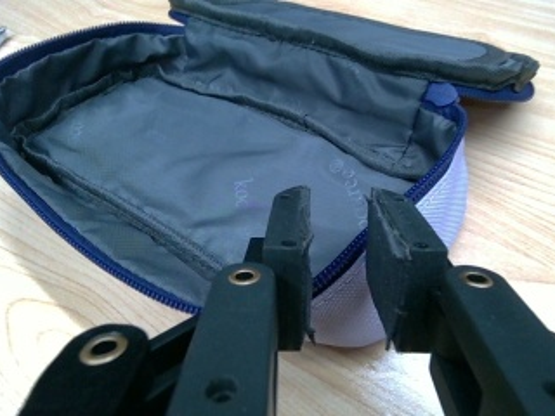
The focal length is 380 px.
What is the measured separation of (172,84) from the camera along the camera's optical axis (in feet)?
0.782

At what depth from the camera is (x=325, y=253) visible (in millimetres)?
145

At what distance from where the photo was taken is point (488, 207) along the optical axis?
0.530 ft

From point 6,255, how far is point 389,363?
166mm

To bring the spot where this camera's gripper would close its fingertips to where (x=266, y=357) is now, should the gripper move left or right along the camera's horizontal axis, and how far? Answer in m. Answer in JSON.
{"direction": "left", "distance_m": 0.020}

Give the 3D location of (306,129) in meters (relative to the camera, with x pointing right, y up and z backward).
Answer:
(0.016, 0.042, -0.200)

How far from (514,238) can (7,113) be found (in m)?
0.248

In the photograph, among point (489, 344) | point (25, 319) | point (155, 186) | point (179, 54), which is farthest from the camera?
point (179, 54)

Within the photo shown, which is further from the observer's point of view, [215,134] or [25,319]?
[215,134]

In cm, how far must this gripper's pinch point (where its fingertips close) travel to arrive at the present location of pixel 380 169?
7.4

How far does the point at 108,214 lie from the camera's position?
0.186 meters

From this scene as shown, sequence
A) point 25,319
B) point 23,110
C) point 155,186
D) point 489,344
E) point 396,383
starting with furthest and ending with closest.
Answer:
point 23,110, point 155,186, point 25,319, point 396,383, point 489,344

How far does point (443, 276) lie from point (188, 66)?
0.703ft

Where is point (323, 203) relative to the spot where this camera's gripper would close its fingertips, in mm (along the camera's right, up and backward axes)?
(3, 8, -58)

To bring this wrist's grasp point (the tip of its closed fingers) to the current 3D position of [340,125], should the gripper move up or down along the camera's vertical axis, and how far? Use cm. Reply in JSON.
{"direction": "up", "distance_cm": 4.9}

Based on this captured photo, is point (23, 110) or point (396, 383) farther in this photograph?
point (23, 110)

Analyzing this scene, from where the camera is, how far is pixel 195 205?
0.177 m

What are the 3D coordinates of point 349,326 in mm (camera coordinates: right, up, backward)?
(20, -33, -103)

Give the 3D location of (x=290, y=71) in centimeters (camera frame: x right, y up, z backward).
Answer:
(0.7, 7.2, -20.0)

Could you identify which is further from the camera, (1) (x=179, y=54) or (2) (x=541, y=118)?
(1) (x=179, y=54)

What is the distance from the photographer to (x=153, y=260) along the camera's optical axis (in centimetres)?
16.5

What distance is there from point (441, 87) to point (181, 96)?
5.82 inches

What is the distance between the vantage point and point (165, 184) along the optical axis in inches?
7.36

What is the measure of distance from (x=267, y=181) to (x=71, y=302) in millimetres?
96

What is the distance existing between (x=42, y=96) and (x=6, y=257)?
0.092 metres

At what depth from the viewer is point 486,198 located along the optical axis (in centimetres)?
16.4

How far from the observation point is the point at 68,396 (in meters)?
0.052
